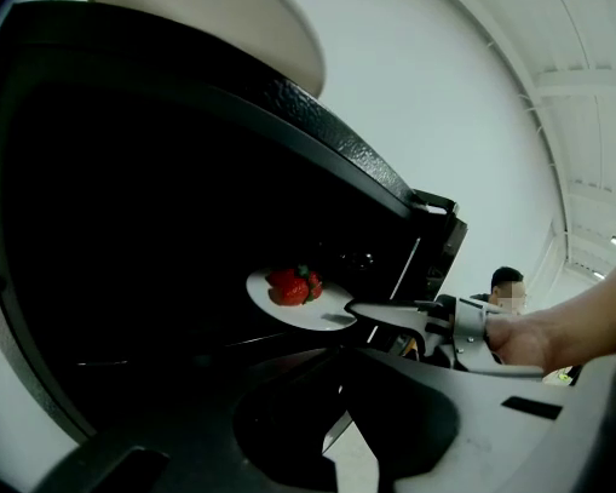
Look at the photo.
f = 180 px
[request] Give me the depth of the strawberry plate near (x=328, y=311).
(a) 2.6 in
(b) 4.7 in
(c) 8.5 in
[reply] c
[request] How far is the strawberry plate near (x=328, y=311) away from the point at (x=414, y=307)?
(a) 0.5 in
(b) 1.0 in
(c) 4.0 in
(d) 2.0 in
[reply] c
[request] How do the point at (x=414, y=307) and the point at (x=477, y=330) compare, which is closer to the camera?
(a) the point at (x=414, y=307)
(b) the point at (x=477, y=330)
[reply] b
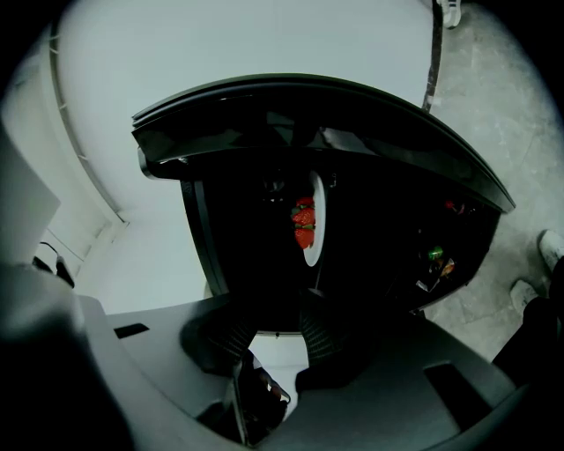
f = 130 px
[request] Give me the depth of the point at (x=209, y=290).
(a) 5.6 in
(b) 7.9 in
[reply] b
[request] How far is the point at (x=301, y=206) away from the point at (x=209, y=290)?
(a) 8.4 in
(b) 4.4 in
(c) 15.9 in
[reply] a
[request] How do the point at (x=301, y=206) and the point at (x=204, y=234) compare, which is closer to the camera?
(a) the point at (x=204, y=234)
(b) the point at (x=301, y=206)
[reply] a
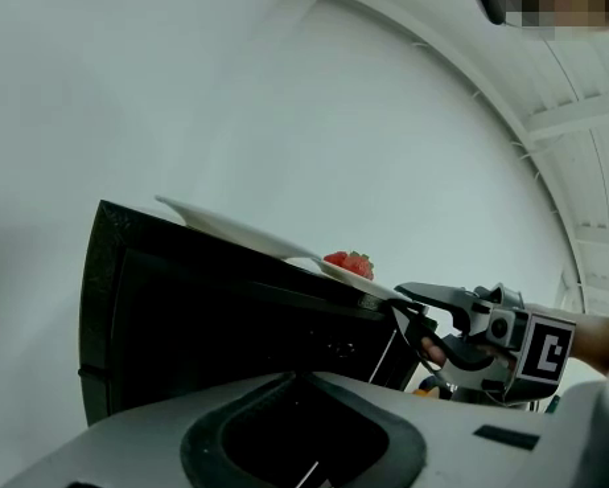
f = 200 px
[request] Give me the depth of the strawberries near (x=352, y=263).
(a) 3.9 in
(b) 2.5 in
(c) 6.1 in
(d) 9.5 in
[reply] d
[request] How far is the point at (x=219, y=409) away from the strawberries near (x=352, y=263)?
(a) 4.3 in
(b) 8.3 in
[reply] b
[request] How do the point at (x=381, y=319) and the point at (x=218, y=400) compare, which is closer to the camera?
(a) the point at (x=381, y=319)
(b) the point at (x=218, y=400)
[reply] b
